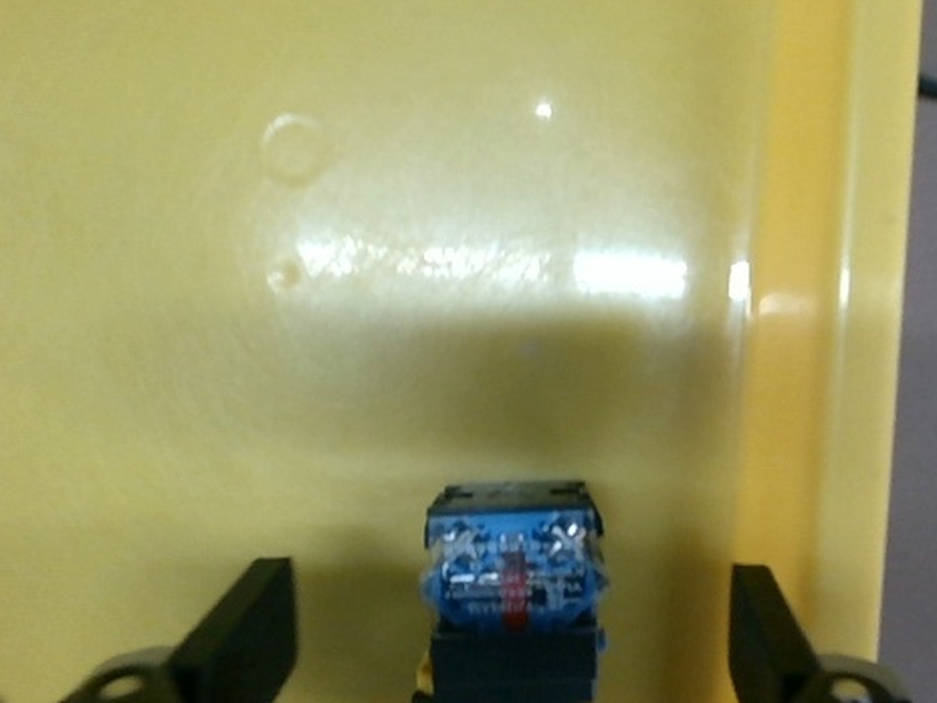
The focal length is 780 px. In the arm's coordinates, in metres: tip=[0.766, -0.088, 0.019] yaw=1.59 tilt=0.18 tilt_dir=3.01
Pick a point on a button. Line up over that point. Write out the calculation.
Button: pixel (511, 594)
Going straight down, the gripper lands at: (519, 586)
Gap right in the picture ≈ -0.001 m
Gap up in the picture ≈ 0.001 m
Picture right, in the arm's axes = (cos(yaw), sin(yaw)) = (cos(1.59), sin(1.59)) = (-0.019, 1.000)
Picture up, in the arm's axes = (-sin(yaw), cos(yaw)) = (-1.000, -0.019)
Move = gap right · picture right + gap up · picture up = -0.001 · (-0.019, 1.000) + 0.001 · (-1.000, -0.019) = (-0.001, -0.001) m
Goal = tip + move = (0.766, -0.088) + (-0.001, -0.001) = (0.765, -0.089) m
Distance to move = √((-0.001)² + (-0.001)²) = 0.001 m
Lined up to begin with (within 0.02 m)? 0.001 < 0.02, so yes
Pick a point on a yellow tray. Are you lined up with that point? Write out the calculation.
Yellow tray: pixel (427, 118)
Going straight down, the gripper lands at: (519, 586)
Gap right in the picture ≈ -0.021 m
Gap up in the picture ≈ 0.103 m
Picture right, in the arm's axes = (cos(yaw), sin(yaw)) = (cos(1.59), sin(1.59)) = (-0.019, 1.000)
Picture up, in the arm's axes = (-sin(yaw), cos(yaw)) = (-1.000, -0.019)
Move = gap right · picture right + gap up · picture up = -0.021 · (-0.019, 1.000) + 0.103 · (-1.000, -0.019) = (-0.103, -0.023) m
Goal = tip + move = (0.766, -0.088) + (-0.103, -0.023) = (0.663, -0.111) m
Distance to move = √((-0.103)² + (-0.023)²) = 0.106 m
Lined up (within 0.02 m)? 0.106 ≥ 0.02, so no
